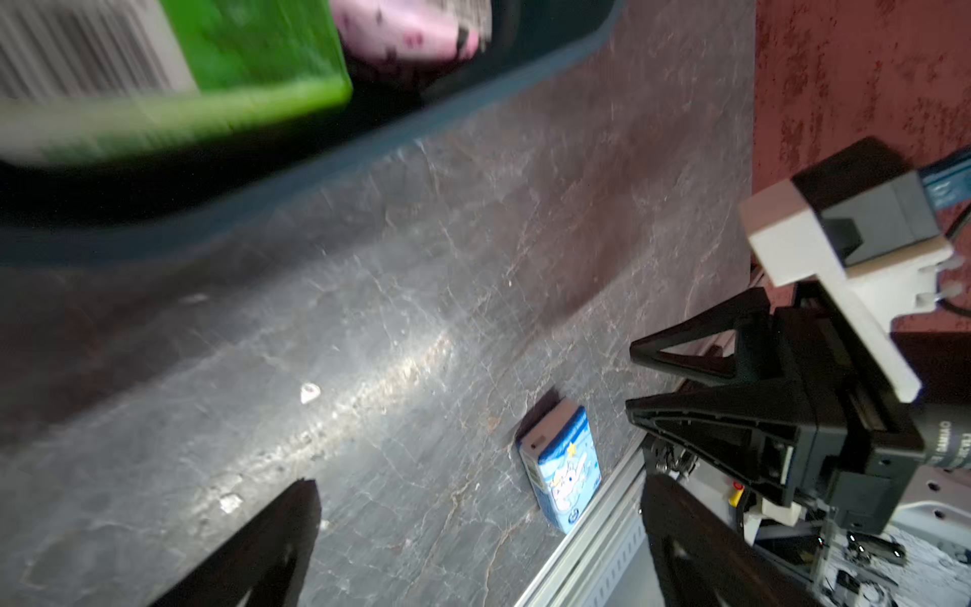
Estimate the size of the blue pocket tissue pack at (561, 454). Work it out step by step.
Physical size ≈ 7.5 cm
Edges: (546, 415), (583, 511)
Size in the image = √((583 - 546)² + (511 - 415)²) = 103 px
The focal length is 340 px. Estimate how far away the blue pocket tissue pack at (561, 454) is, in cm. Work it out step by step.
Depth = focal length · physical size / size in the image = 340 · 7.5 / 103 = 24.8 cm
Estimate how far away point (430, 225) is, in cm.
17.9
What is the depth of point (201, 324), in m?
0.126
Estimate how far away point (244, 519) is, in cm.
14.3
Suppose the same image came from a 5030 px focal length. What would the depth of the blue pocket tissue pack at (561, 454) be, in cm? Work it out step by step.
Depth = focal length · physical size / size in the image = 5030 · 7.5 / 103 = 366.3 cm
